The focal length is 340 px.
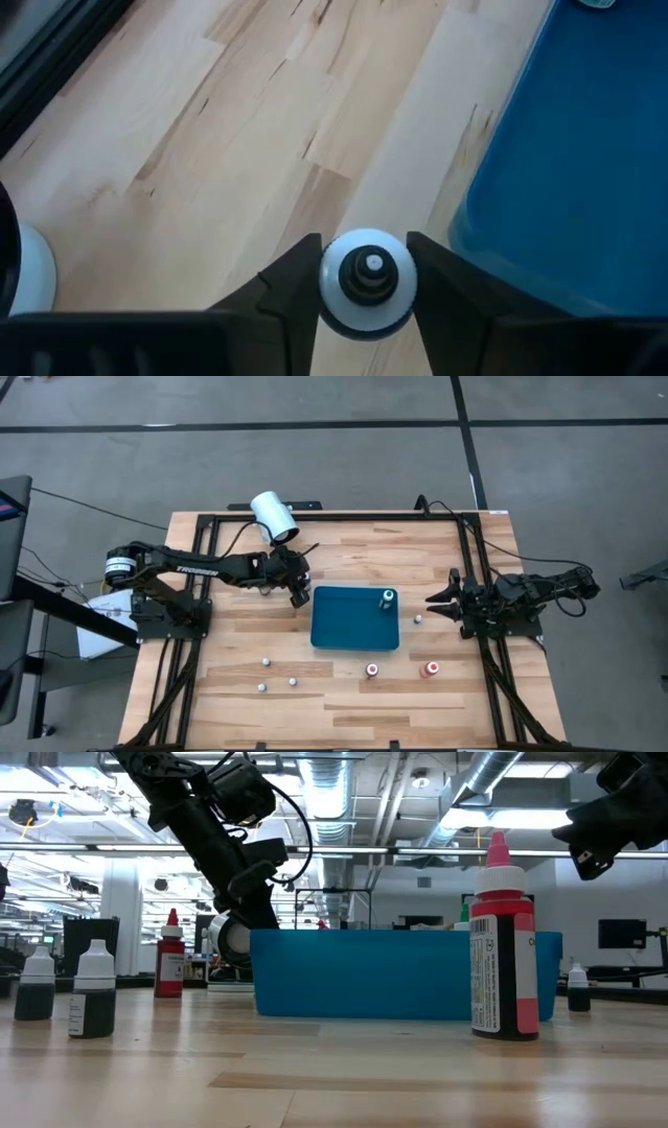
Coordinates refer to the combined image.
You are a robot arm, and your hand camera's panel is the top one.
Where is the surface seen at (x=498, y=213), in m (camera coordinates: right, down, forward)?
(0.091, 0.013, 0.189)

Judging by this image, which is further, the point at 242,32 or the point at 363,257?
the point at 242,32

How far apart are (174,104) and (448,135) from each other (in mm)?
183

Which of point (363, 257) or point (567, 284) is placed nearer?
point (363, 257)

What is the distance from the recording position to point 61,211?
211mm

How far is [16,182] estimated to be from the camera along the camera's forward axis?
220 mm

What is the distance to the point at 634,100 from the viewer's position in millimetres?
208

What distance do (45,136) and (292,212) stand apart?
0.183m

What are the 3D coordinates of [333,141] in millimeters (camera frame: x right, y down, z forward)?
(-2, -31, 213)

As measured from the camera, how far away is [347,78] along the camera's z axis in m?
0.227

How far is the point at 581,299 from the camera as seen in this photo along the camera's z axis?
0.169m

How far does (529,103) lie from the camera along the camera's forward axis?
0.696 feet

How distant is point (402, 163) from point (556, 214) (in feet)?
0.294

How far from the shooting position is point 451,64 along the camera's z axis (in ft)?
0.738

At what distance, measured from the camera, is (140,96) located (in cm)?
23.5

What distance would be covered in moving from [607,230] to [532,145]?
6.0 cm
